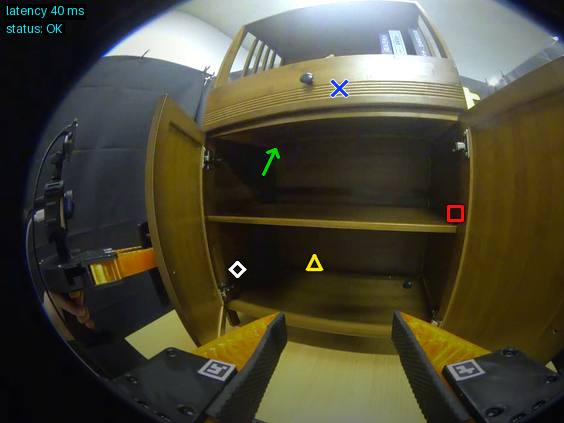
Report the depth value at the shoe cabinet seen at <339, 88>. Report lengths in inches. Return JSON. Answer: {"answer_in": 12.7}
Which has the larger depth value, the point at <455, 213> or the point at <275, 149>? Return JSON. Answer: {"answer": "point at <275, 149>"}
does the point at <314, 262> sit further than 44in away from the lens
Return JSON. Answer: {"answer": false}
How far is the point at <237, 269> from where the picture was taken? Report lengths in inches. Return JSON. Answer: {"answer_in": 23.7}
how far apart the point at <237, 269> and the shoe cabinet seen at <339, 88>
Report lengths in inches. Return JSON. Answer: {"answer_in": 22.5}
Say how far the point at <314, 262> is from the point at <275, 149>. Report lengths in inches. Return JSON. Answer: {"answer_in": 19.4}
